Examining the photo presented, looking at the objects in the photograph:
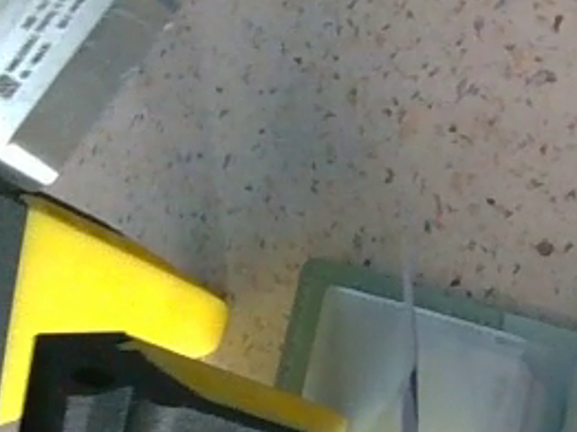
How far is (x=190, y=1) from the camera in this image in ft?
0.891

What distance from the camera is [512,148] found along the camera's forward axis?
0.185m

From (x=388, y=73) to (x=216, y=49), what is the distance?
0.218 feet

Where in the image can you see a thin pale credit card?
[412,400]

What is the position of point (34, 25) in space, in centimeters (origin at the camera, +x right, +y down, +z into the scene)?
(-3.7, -2.8, 13.6)

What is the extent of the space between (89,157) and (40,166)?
0.512 feet

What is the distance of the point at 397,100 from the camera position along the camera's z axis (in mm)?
209

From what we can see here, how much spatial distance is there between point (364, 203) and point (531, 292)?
0.052 metres

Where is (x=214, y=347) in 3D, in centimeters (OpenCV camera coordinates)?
(-2.0, 3.6, 24.1)

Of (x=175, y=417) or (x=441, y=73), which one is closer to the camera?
(x=175, y=417)

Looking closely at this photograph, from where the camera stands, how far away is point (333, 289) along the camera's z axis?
21.5 cm

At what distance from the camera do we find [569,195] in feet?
0.567

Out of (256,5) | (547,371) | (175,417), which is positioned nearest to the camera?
(175,417)

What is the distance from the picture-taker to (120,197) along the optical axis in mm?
283

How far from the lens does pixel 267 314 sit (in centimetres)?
23.0

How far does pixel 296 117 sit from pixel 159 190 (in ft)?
0.191

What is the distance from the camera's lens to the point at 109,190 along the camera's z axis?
0.946ft

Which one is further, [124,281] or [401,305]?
[124,281]
